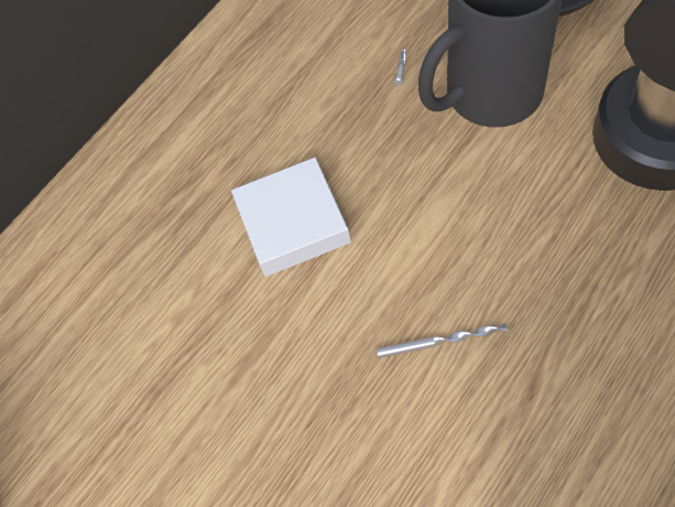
**Need depth of pixel <584, 258> from the camera. Use cm.**
56.0 cm

**Need depth of the box at <291, 216> from the camera. Use cm.**
57.3 cm

**Need depth of the mug at <493, 53> from the camera. Use cm.**
54.0 cm

**Need depth of pixel <140, 245> from the camera. Use cm.**
60.2 cm

**Need depth of pixel <623, 62> from the camera. Use cm.**
62.6 cm

**Need depth of pixel <95, 464> from the camera. Use cm.**
53.4 cm

**Say which is nearer to the lens: pixel <637, 120> or pixel <97, 56>.**
pixel <637, 120>

**What depth does the camera see pixel <566, 386> at? Use cm.**
52.3 cm

